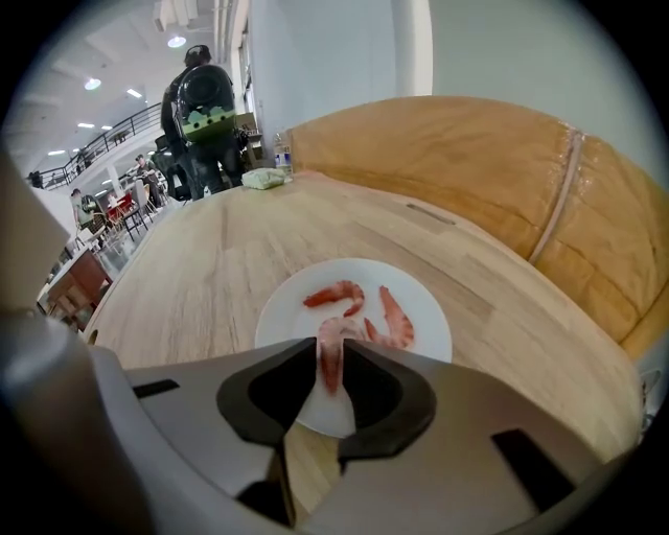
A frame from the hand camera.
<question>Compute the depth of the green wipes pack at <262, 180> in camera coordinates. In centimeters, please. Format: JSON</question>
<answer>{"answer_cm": 49.9}</answer>
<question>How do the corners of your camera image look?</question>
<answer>Dark, with black vignetting</answer>
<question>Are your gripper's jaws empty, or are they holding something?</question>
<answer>They are holding a pinkish shrimp between their black tips.</answer>
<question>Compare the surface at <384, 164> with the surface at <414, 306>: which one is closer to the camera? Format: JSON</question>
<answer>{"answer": "surface at <414, 306>"}</answer>
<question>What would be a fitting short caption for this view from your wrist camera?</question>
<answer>Gripper picking up shrimp from a plate</answer>
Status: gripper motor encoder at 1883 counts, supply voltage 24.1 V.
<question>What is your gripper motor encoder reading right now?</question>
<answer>1883 counts</answer>
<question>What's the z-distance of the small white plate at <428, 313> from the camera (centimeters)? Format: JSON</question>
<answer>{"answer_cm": 12.6}</answer>
